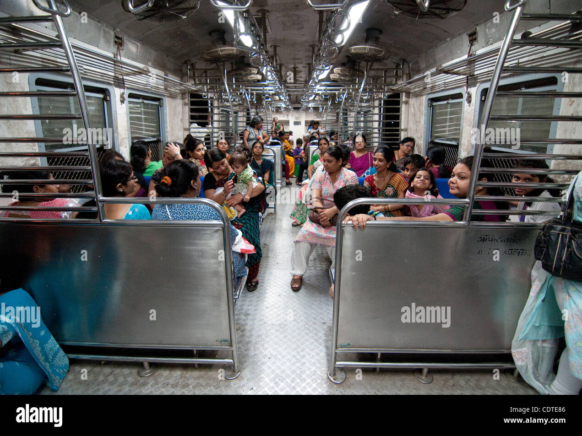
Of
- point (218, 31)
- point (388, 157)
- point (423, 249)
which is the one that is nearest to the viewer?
point (423, 249)

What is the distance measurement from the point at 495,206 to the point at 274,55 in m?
6.58

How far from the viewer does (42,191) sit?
7.76 feet

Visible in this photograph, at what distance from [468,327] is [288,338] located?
1.27 metres

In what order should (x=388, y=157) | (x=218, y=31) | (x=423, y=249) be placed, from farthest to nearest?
(x=218, y=31) → (x=388, y=157) → (x=423, y=249)

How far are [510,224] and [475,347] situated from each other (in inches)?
32.4

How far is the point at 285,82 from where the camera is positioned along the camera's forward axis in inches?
403

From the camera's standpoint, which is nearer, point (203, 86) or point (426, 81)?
point (426, 81)

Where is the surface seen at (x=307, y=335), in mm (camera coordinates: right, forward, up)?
(128, 2586, -933)

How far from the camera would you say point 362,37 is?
19.2 ft

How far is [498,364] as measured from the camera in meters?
2.11

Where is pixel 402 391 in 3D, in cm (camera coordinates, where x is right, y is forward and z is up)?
(70, 204, -109)

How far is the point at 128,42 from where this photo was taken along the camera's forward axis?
4.75 meters

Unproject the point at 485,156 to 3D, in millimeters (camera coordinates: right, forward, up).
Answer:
(1056, 1763, 333)

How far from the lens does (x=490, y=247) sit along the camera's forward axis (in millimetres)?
1930

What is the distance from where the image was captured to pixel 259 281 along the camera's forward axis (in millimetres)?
3525

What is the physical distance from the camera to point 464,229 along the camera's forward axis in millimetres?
1902

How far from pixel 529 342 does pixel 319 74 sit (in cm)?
544

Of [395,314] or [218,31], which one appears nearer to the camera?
[395,314]

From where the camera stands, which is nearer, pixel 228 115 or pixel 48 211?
pixel 48 211

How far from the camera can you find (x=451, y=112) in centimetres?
545

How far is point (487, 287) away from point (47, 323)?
9.20 ft

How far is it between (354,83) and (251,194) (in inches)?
188
